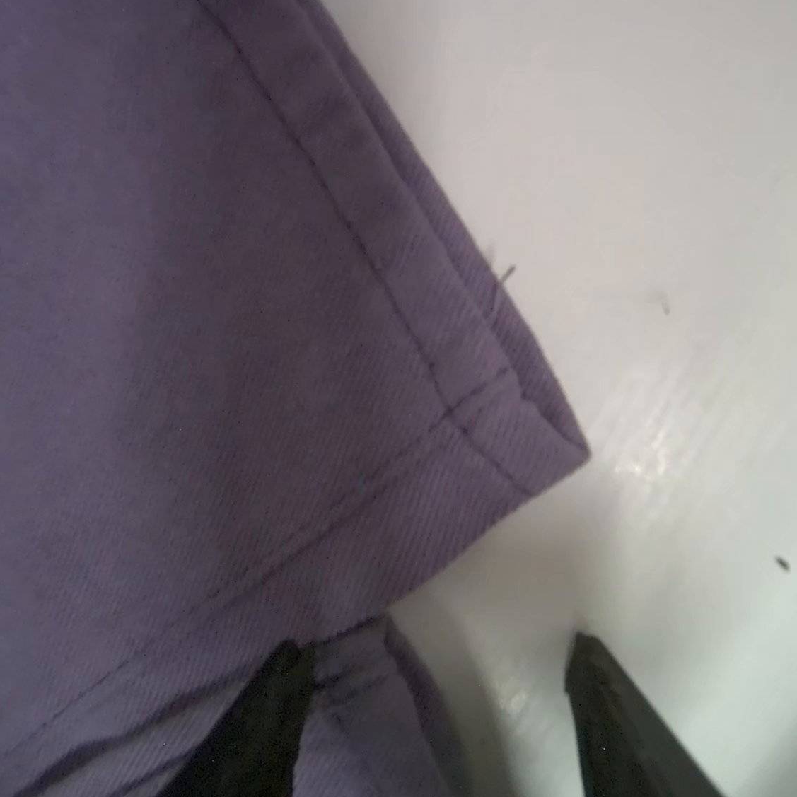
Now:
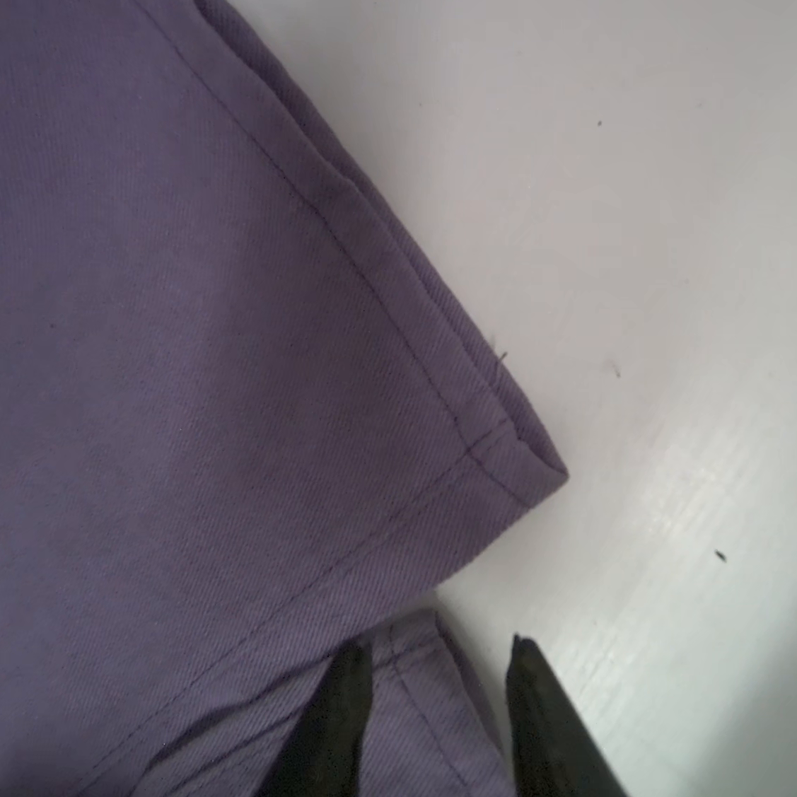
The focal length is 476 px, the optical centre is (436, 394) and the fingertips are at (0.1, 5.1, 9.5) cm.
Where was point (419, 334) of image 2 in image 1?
[382, 236]
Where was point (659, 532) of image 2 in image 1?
[705, 529]
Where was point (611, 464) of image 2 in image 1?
[649, 435]
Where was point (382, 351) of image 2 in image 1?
[324, 259]
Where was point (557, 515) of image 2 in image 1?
[566, 509]
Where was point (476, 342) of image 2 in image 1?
[466, 253]
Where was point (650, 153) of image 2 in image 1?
out of view
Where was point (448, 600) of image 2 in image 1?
[408, 616]
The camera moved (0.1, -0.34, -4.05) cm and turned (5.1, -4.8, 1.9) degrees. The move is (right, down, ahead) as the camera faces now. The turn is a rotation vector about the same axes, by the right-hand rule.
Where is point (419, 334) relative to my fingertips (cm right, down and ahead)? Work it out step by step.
In image 1: (382, 236)
Lens distortion: small
Corrected for the turn = (382, 236) rotated by (-5.1, 4.8, -1.9) degrees = (419, 284)
Disparity in y = 284 - 334 = -50 px
Pixels from centre = 284 - 394 = -110 px
Depth = (focal length × move down - pixels from centre × move ahead) / disparity = (476 × (-0.34) - (-110) × (-4.05)) / (-50) = (-161.84 - 445.5) / (-50) = -607.34 / (-50) = 12.1 cm
Right of the camera = (x - centre x) × depth / focal length = (419 - 436) × 12.1 / 476 = -0.4 cm
Down from the camera = (y - centre y) × depth / focal length = (334 - 394) × 12.1 / 476 = -1.5 cm
From the fingertips = (right, down, depth) - fingertips = (-0.4, -1.5, 12.1) - (0.1, 5.1, 9.5) = (-0.5, -6.6, 2.6) cm
Between the fingers? no
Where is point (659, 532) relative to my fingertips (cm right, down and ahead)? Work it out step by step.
In image 1: (705, 529)
Lens distortion: small
Corrected for the turn = (705, 529) rotated by (-5.1, 4.8, -1.9) degrees = (775, 574)
Disparity in x = 775 - 659 = 116 px
Pixels from centre = 775 - 436 = 339 px
Depth = (focal length × move right - pixels from centre × move ahead) / disparity = (476 × 0.1 - 339 × (-4.05)) / 116 = (47.6 - (-1372.95)) / 116 = 1420.55 / 116 = 12.2 cm
Right of the camera ≈ 5.7 cm
Down from the camera ≈ 3.3 cm
From the fingertips = (right, down, depth) - fingertips = (5.7, 3.3, 12.2) - (0.1, 5.1, 9.5) = (5.6, -1.8, 2.7) cm
Between the fingers? no
